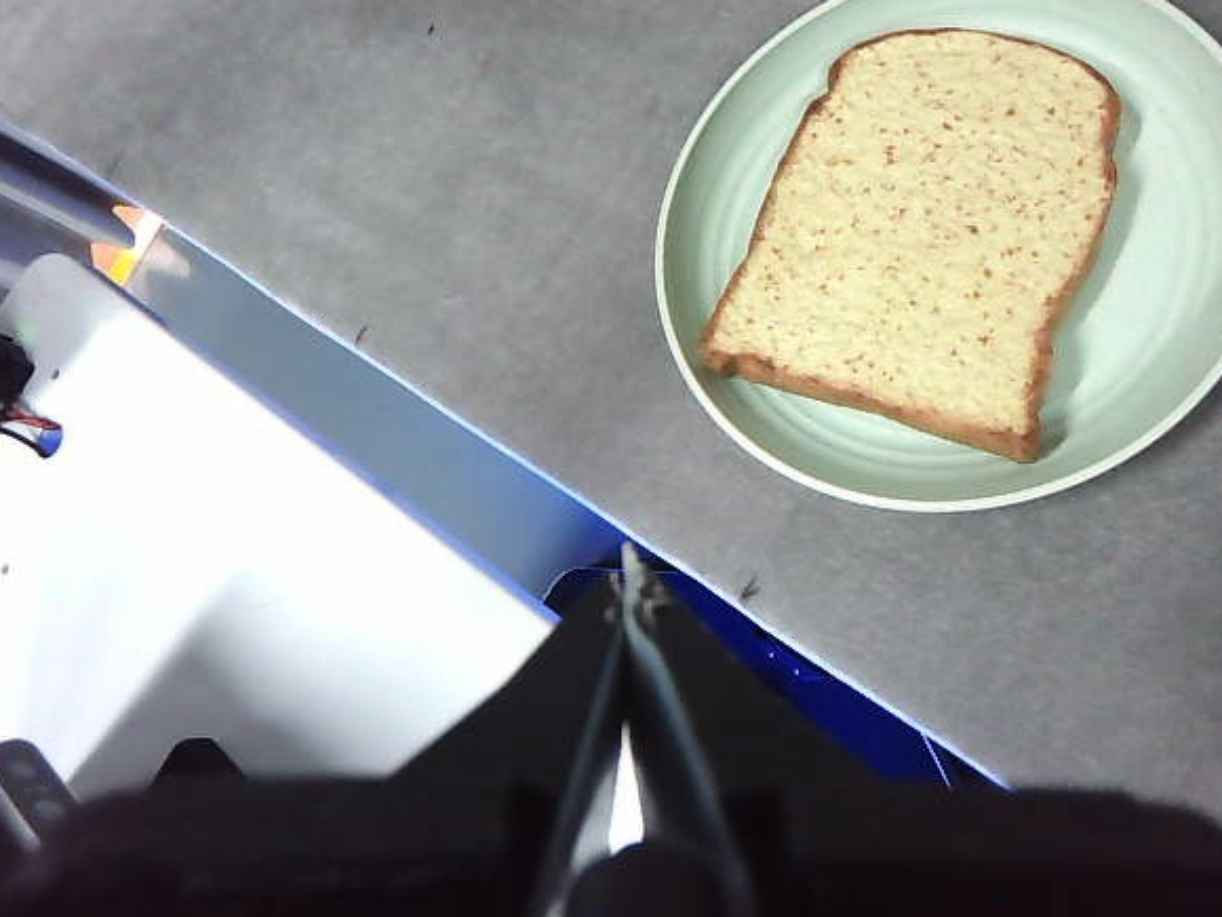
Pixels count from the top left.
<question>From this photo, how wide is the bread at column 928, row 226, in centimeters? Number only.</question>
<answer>10.9</answer>
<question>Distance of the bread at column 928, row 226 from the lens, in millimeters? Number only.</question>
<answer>320</answer>
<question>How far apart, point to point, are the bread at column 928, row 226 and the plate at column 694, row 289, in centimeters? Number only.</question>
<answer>8.7</answer>
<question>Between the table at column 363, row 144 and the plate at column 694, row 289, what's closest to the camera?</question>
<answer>plate</answer>
